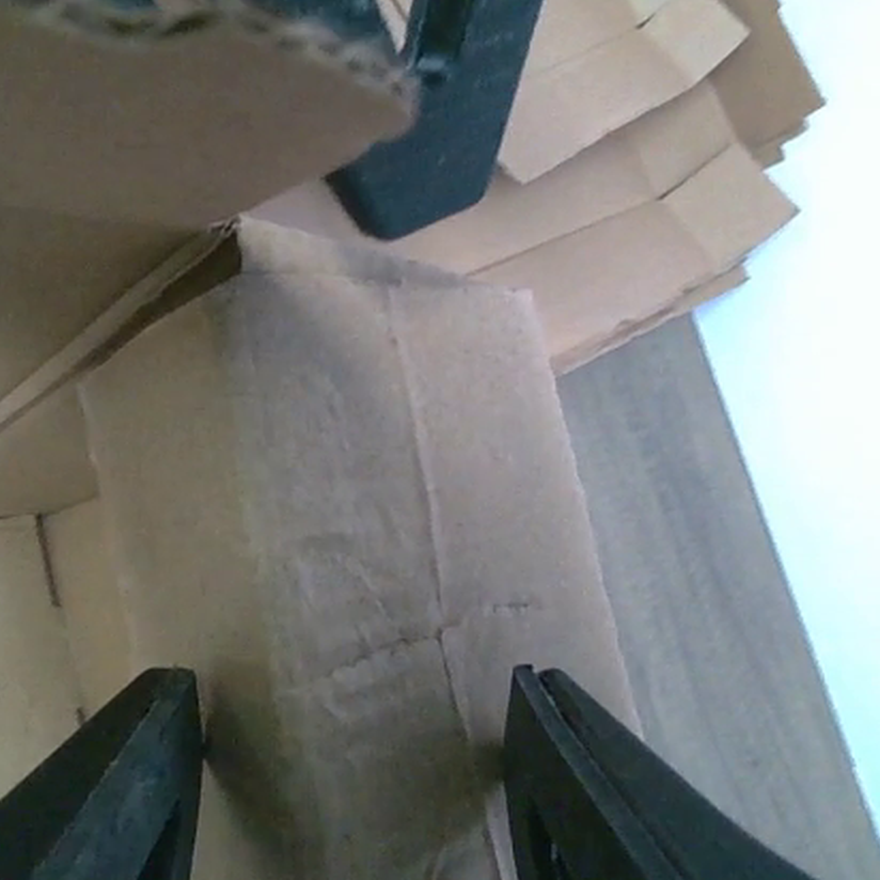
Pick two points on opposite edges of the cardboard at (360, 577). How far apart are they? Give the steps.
Physical size ~ 6.4 cm
Opposite edges: (129, 627), (588, 528)
Size in the image = sqrt((588 - 129)**2 + (627 - 528)**2) = 470 px
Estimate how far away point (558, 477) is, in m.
0.12
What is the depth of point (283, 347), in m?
0.09
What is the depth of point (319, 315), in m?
0.10
